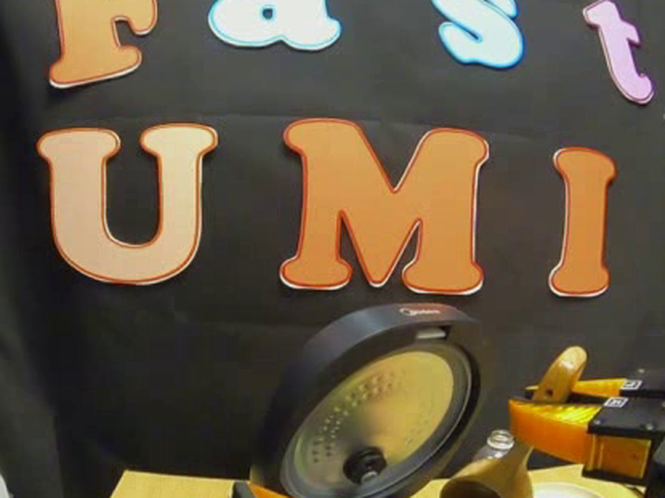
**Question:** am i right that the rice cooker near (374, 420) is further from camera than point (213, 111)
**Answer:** no

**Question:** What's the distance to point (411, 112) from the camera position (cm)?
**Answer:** 88.6cm

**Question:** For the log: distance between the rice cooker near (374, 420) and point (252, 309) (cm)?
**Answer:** 46.6cm

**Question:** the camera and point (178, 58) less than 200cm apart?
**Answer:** yes

